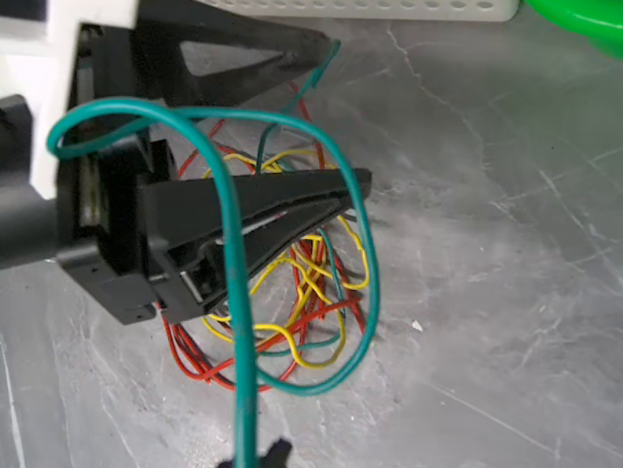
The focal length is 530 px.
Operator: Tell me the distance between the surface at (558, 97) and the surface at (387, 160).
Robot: 95 millimetres
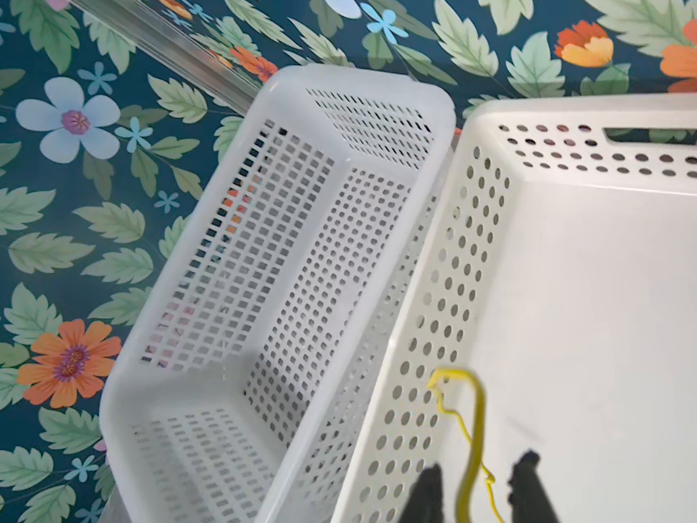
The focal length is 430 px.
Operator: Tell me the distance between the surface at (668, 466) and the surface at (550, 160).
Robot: 201 millimetres
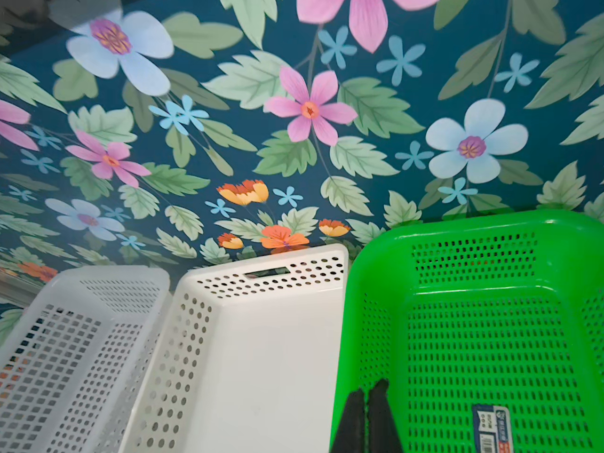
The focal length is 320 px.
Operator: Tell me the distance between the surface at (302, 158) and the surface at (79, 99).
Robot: 198 millimetres
